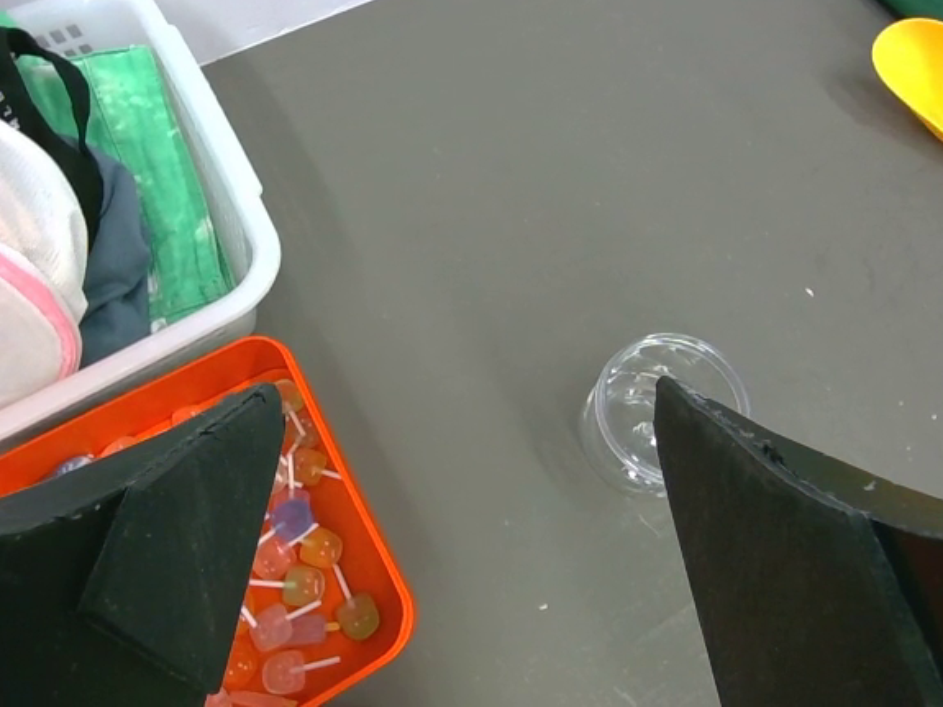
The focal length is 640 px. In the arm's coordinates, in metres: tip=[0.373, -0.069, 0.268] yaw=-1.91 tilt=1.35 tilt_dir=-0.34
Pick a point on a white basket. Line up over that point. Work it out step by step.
White basket: at (97, 17)
Where the gripper would land: (471, 546)
Gap right in the image ≈ -0.240 m
Gap up in the image ≈ 0.304 m
Image right, in the arm's axes = (cos(yaw), sin(yaw)) = (cos(-1.91), sin(-1.91)) = (-0.333, -0.943)
Image up, in the arm's axes = (-sin(yaw), cos(yaw)) = (0.943, -0.333)
Move = gap right × image right + gap up × image up = -0.240 × (-0.333, -0.943) + 0.304 × (0.943, -0.333) = (0.367, 0.125) m
Goal = tip + move = (0.373, -0.069) + (0.367, 0.125) = (0.740, 0.056) m
Length of the move = √(0.367² + 0.125²) = 0.388 m
Lined up already (within 0.02 m)? 0.388 ≥ 0.02, so no
